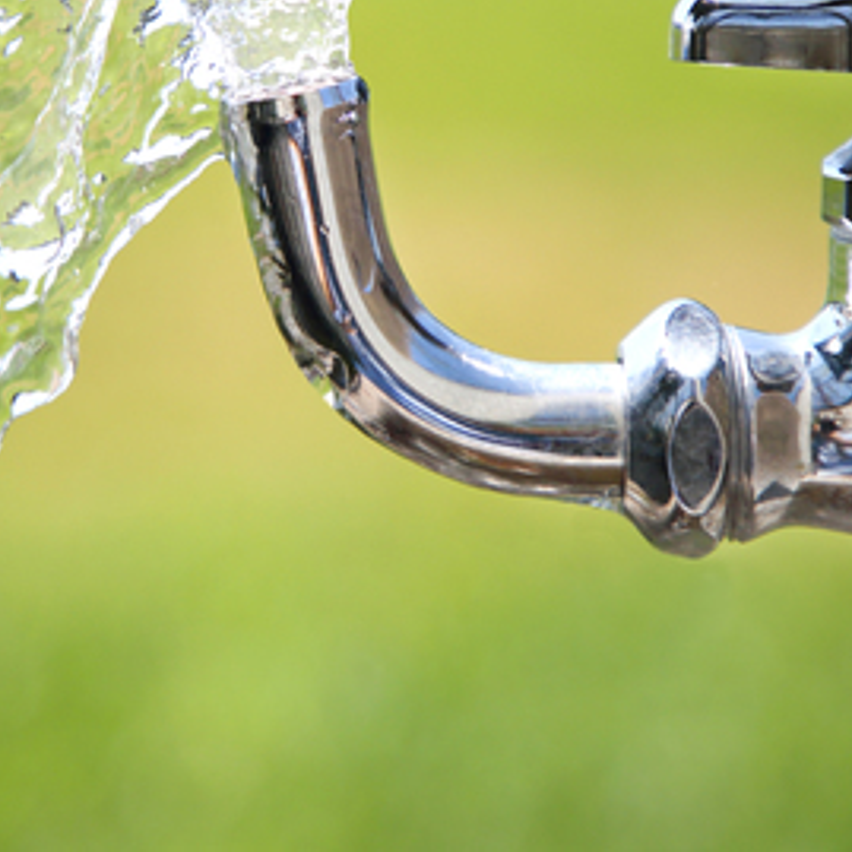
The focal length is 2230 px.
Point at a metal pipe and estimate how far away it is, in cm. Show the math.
Position in the image: (394, 327)
Endpoints: (226, 109), (609, 505)
Span in the image = √((609 - 226)² + (505 - 109)²) = 551 px
Actual span ≈ 6.7 cm
Depth = focal length · actual span / span in the image = 2230 · 6.7 / 551 = 27.1 cm
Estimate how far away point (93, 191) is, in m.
0.29
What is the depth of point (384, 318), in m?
0.27
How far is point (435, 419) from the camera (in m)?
0.27
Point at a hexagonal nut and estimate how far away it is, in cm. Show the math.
Position in the image: (679, 429)
Endpoints: (676, 302), (679, 555)
Span in the image = √((679 - 676)² + (555 - 302)²) = 253 px
Actual span ≈ 3.0 cm
Depth = focal length · actual span / span in the image = 2230 · 3.0 / 253 = 26.4 cm
